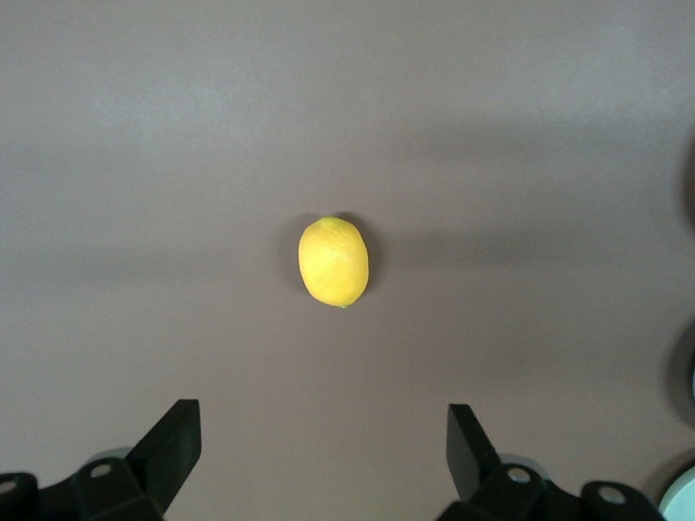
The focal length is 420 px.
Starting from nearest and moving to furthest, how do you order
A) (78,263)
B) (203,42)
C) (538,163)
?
(203,42) < (538,163) < (78,263)

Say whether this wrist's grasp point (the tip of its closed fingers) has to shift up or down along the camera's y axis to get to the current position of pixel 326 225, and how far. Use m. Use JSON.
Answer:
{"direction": "up", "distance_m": 0.097}

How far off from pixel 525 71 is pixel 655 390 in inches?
14.72

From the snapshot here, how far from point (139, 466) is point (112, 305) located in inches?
14.96

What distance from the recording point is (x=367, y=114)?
1.237 feet

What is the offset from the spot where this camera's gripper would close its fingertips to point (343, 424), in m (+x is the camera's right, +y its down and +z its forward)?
(0.002, 0.122, 0.320)

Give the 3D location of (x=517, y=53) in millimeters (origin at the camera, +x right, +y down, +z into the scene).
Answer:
(143, -182, 359)

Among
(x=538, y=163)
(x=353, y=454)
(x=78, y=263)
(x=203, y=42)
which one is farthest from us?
(x=353, y=454)

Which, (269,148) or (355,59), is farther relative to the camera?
(269,148)

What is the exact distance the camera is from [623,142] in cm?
38.1

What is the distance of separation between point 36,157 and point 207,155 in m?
0.164

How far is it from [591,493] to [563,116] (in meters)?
0.360

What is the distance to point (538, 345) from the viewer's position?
1.469 feet

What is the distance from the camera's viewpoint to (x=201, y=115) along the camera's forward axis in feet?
1.244

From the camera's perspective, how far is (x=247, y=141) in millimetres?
386

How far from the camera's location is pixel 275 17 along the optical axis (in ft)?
1.159

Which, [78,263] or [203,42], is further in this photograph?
[78,263]

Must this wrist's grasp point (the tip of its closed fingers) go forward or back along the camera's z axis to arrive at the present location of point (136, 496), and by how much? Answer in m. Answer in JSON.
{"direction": "back", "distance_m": 0.072}

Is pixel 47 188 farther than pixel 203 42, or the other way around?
pixel 47 188

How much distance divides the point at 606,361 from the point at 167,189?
48.9 centimetres

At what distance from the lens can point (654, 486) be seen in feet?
1.661

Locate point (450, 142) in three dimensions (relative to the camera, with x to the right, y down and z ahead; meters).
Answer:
(0.091, -0.112, 0.383)

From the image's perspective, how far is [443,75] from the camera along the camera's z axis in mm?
365

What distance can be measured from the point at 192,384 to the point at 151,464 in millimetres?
384

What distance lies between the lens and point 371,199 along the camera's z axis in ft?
1.316

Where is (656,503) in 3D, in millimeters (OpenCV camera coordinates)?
(376, 293, 515)

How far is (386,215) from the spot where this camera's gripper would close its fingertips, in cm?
26.9
